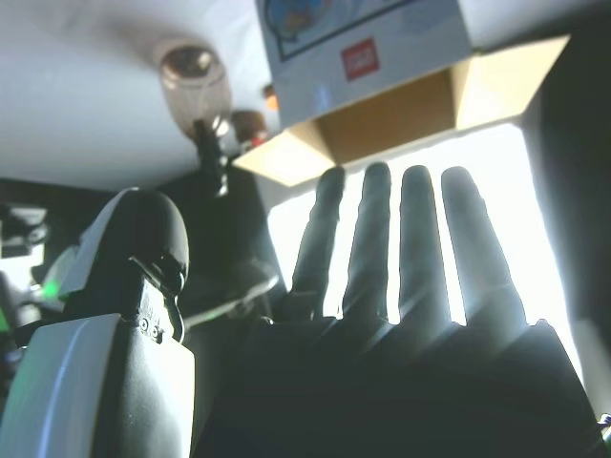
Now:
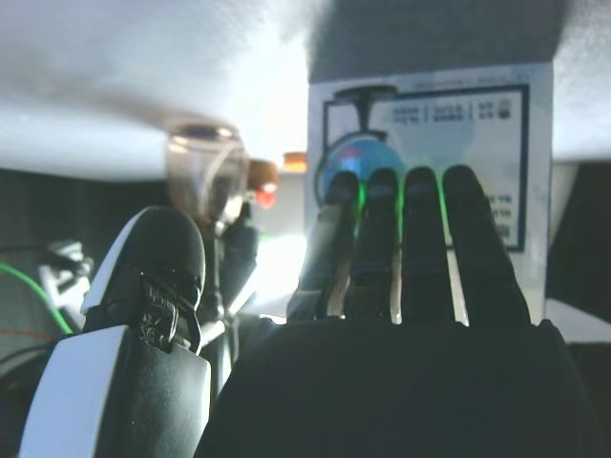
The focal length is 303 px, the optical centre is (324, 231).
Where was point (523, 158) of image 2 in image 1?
out of view
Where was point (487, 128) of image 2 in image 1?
out of view
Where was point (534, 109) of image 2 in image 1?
out of view
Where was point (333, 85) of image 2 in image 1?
out of view
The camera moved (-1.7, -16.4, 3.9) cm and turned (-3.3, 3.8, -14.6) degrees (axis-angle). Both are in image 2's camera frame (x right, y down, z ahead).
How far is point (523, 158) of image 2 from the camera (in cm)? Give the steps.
Same point in image 1: out of view, so can't triangulate
Depth ~ 16.6 cm
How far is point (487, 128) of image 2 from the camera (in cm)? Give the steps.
Same point in image 1: out of view, so can't triangulate
Depth ~ 17.0 cm
